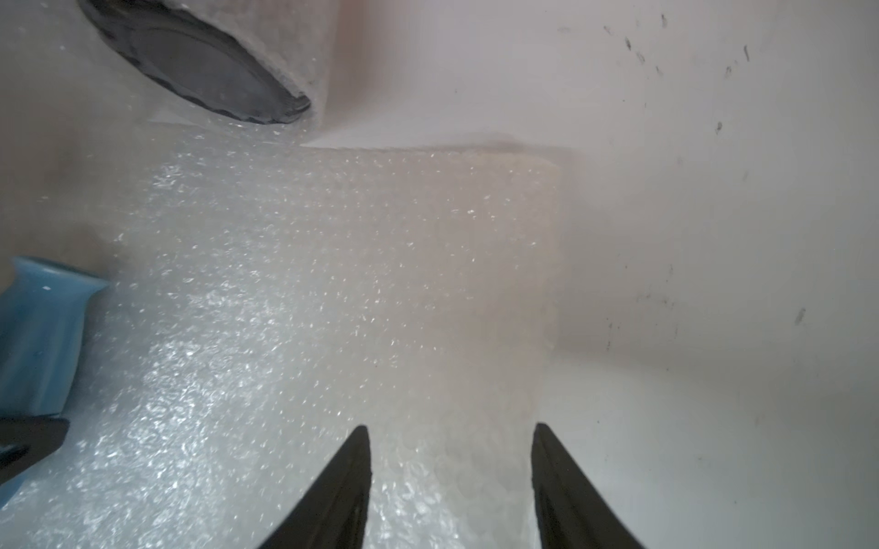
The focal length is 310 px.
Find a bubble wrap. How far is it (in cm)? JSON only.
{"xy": [331, 290], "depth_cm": 20.9}
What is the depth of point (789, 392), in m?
0.226
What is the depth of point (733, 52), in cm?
26.7
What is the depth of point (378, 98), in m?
0.233
